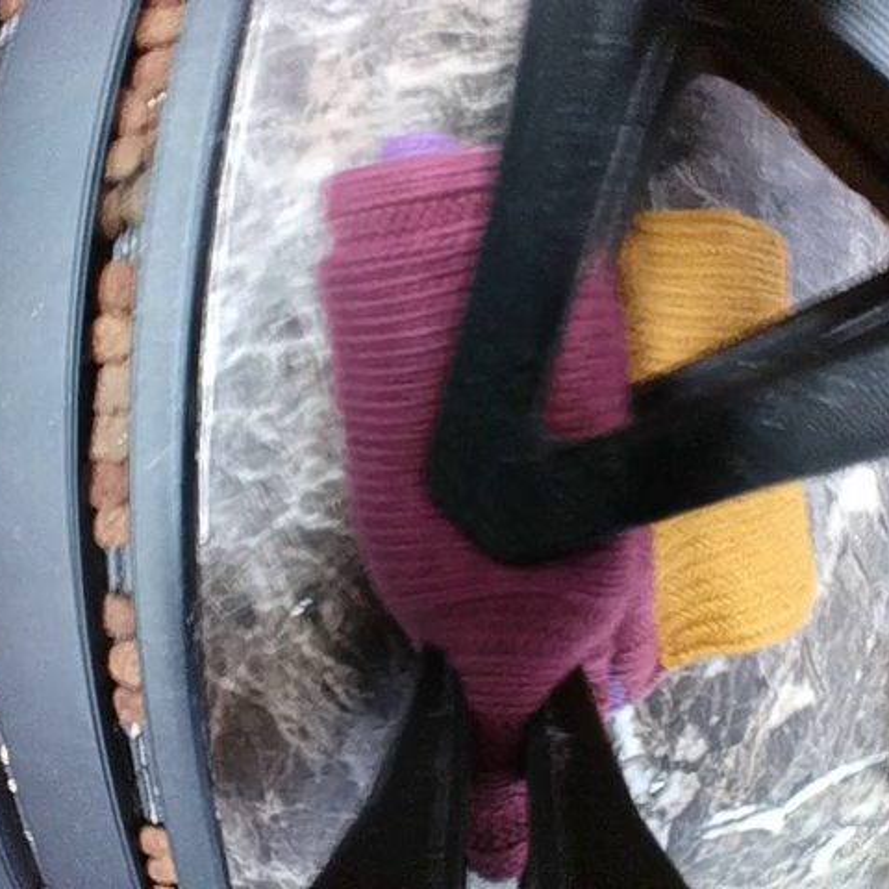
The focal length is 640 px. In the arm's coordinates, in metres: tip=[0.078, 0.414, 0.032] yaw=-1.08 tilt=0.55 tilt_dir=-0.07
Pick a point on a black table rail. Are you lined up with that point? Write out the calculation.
Black table rail: pixel (25, 465)
Going straight down, the gripper lands at: (495, 672)
Gap right in the picture ≈ -0.067 m
Gap up in the picture ≈ 0.027 m
Picture right, in the arm's axes = (cos(yaw), sin(yaw)) = (cos(-1.08), sin(-1.08)) = (0.471, -0.882)
Picture up, in the arm's axes = (-sin(yaw), cos(yaw)) = (0.882, 0.471)
Move = gap right × picture right + gap up × picture up = -0.067 × (0.471, -0.882) + 0.027 × (0.882, 0.471) = (-0.008, 0.072) m
Target = tip + move = (0.078, 0.414) + (-0.008, 0.072) = (0.070, 0.486) m
Length of the move = √((-0.008)² + 0.072²) = 0.072 m
Lined up (within 0.02 m)? 0.072 ≥ 0.02, so no
